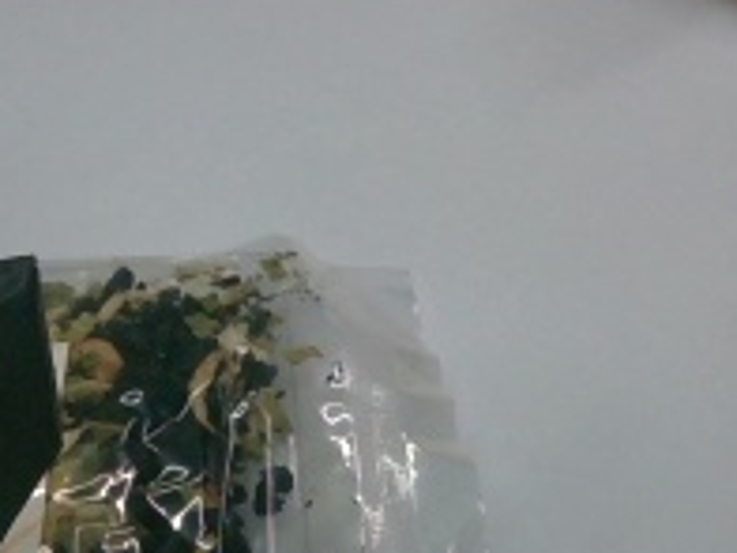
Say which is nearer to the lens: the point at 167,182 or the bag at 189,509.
The bag at 189,509, by the look of it.
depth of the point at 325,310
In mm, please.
Approximately 205 millimetres.
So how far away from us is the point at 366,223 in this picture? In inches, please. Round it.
10 inches from the camera.
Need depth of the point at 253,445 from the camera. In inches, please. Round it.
7 inches.
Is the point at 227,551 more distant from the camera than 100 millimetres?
Yes
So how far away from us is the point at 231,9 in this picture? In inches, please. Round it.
Close to 14 inches.
